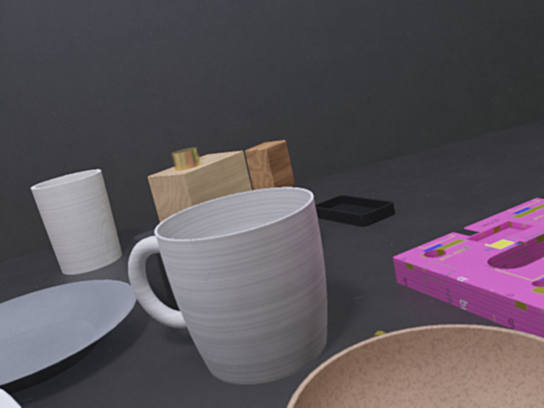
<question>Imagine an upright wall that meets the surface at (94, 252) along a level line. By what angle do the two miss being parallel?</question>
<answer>2 deg</answer>
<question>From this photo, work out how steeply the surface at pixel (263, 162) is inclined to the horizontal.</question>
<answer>90 deg</answer>
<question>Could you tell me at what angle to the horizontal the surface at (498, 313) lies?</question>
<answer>90 deg</answer>
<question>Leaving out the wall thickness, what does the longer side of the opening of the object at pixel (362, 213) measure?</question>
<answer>77 millimetres</answer>
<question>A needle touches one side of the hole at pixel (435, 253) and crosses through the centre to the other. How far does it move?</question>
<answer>14 millimetres</answer>
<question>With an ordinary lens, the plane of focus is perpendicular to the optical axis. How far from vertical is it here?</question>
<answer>14 deg</answer>
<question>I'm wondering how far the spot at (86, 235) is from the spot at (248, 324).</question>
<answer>317 millimetres</answer>
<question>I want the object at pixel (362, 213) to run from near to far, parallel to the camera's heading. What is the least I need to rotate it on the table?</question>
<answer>29 deg</answer>
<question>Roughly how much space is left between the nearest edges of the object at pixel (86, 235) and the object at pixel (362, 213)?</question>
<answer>205 millimetres</answer>
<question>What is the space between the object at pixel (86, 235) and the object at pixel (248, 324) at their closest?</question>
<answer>219 millimetres</answer>
